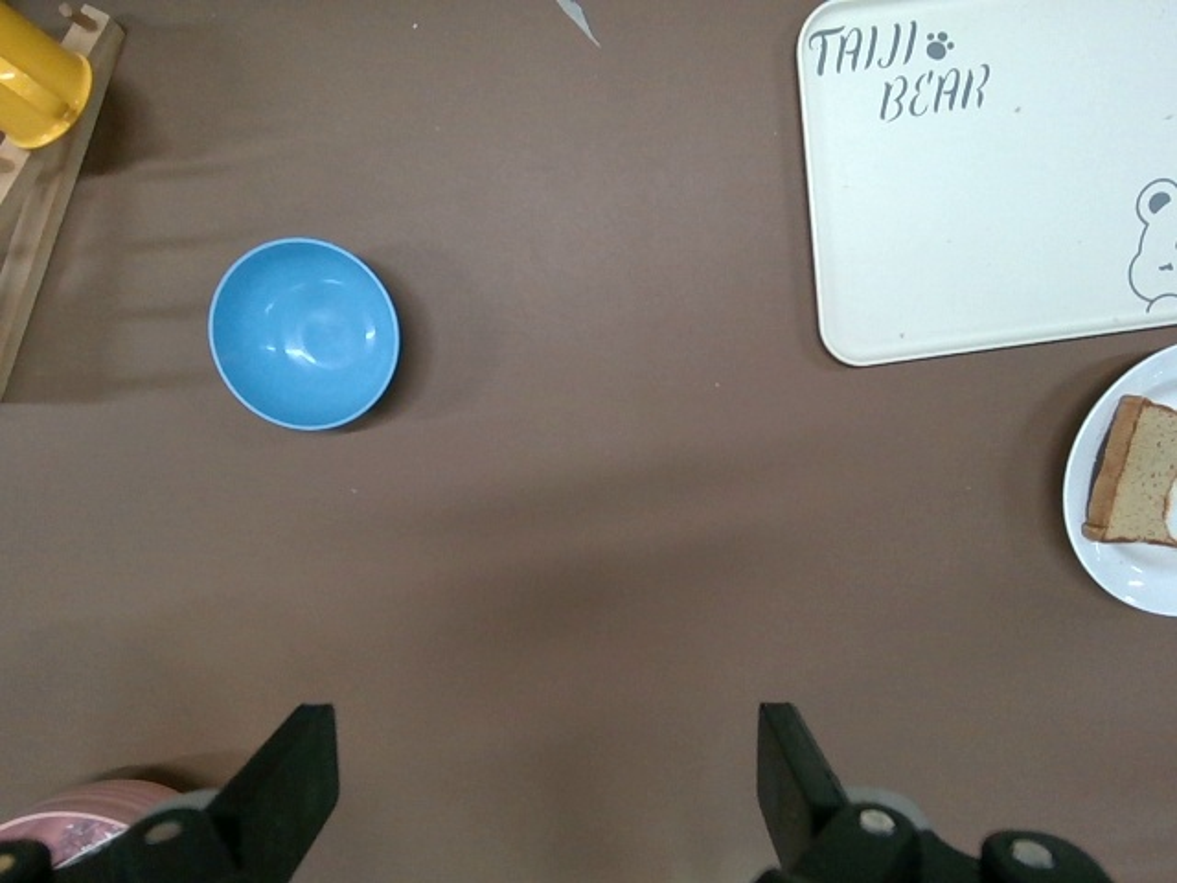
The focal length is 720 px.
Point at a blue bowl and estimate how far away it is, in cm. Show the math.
Position in the image: (304, 332)
Edges: (303, 240), (303, 429)
Apparent size = 429 − 240 = 189 px
Actual size ≈ 13.5 cm
Distance from the camera = focal length × actual size ÷ apparent size = 720 × 13.5 ÷ 189 = 51.4 cm
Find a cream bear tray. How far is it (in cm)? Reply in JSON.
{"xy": [990, 138], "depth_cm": 52.9}
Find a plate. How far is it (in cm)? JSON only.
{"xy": [1137, 571], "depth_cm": 57.1}
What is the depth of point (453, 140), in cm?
52.9
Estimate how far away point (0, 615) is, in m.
0.59
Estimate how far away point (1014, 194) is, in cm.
53.6
